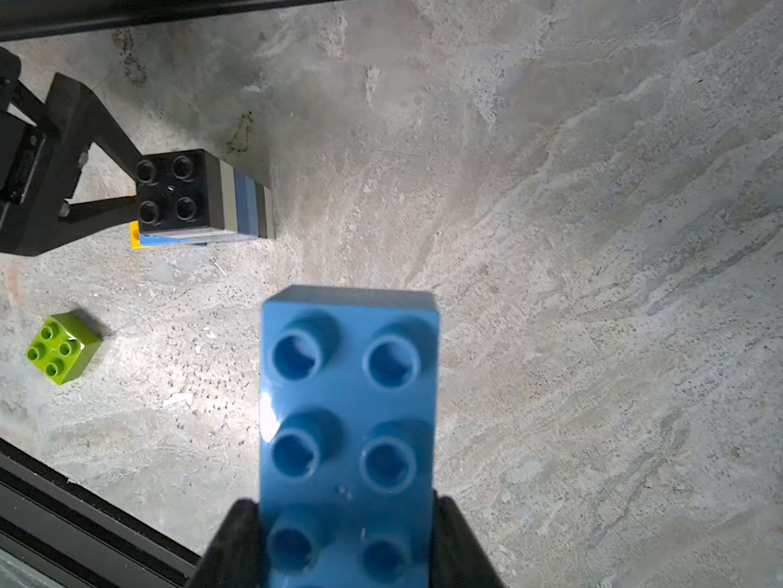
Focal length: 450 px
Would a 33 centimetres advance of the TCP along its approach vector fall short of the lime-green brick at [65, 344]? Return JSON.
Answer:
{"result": false}
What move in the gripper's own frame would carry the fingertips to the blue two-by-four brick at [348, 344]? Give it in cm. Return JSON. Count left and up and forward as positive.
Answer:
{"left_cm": 0, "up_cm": 4, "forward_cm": 0}
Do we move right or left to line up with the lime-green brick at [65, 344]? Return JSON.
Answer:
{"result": "left"}
